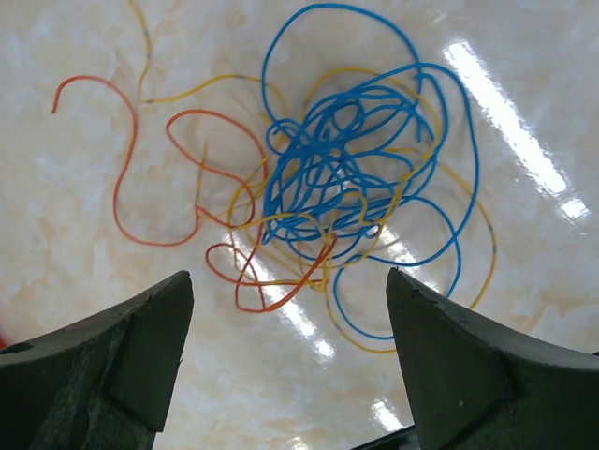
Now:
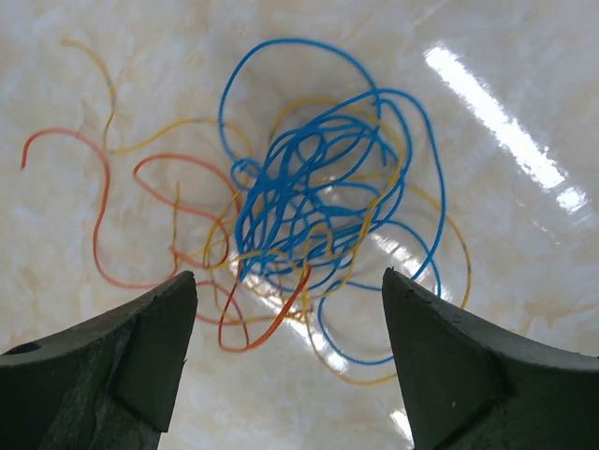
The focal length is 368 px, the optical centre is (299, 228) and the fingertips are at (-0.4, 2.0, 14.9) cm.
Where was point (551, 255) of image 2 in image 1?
[573, 245]
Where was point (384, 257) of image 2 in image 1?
[409, 232]
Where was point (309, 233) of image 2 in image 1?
[341, 200]
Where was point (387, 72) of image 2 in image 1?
[432, 47]
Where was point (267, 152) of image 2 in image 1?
[303, 117]
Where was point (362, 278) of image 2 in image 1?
[383, 253]
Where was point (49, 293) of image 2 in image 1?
[63, 245]
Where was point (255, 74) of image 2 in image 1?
[298, 37]
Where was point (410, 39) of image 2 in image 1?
[458, 15]
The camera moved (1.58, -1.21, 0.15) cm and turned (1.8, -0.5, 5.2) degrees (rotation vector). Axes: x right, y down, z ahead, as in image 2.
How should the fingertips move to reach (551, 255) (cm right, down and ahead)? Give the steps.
Match in image 1: (573, 245)
Lens distortion: small
Without the rotation = (573, 245) rotated by (-1.8, 0.5, -5.2) degrees = (579, 231)
Disparity in x = 579 - 551 = 28 px
Pixels from centre = 579 - 299 = 280 px
Depth = (focal length × move right - pixels from centre × move ahead) / disparity = (368 × 1.58 - 280 × 0.15) / 28 = (581.44 - 42) / 28 = 539.44 / 28 = 19.3 cm
Right of the camera ≈ 13.5 cm
Down from the camera ≈ 1.4 cm
From the fingertips = (right, down, depth) - fingertips = (13.5, 1.4, 19.3) - (-0.4, 2.0, 14.9) = (13.9, -0.6, 4.4) cm
Between the fingers? no
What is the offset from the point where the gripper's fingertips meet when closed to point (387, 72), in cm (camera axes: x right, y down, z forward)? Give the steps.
Match in image 1: (432, 47)
Lens distortion: small
Without the rotation = (432, 47) rotated by (-1.8, 0.5, -5.2) degrees = (417, 49)
Disparity in x = 417 - 387 = 30 px
Pixels from centre = 417 - 299 = 118 px
Depth = (focal length × move right - pixels from centre × move ahead) / disparity = (368 × 1.58 - 118 × 0.15) / 30 = (581.44 - 17.7) / 30 = 563.74 / 30 = 18.8 cm
Right of the camera = (x - centre x) × depth / focal length = (387 - 299) × 18.8 / 368 = 4.5 cm
Down from the camera = (y - centre y) × depth / focal length = (72 - 228) × 18.8 / 368 = -8.0 cm
From the fingertips = (right, down, depth) - fingertips = (4.5, -8.0, 18.8) - (-0.4, 2.0, 14.9) = (4.9, -10.0, 3.9) cm
Between the fingers? no
